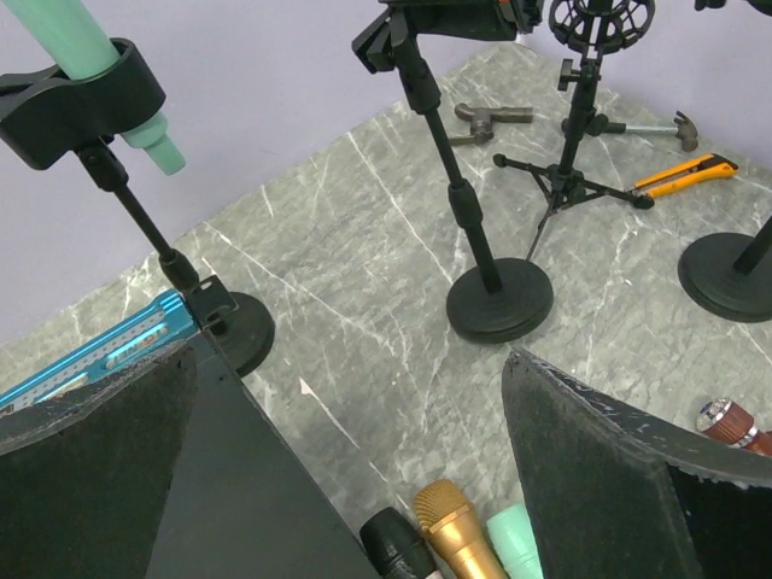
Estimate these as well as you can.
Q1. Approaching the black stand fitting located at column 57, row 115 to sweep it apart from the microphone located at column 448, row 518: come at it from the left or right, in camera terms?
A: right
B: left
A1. A

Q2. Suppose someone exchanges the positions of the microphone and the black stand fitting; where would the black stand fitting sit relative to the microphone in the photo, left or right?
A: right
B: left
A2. A

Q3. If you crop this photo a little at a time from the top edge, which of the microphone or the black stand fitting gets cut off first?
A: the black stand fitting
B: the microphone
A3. A

